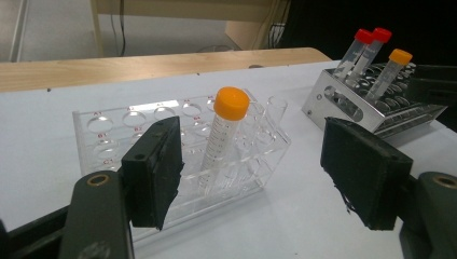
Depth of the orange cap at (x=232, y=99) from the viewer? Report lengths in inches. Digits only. 5.5
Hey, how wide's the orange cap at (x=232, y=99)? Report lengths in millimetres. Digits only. 20
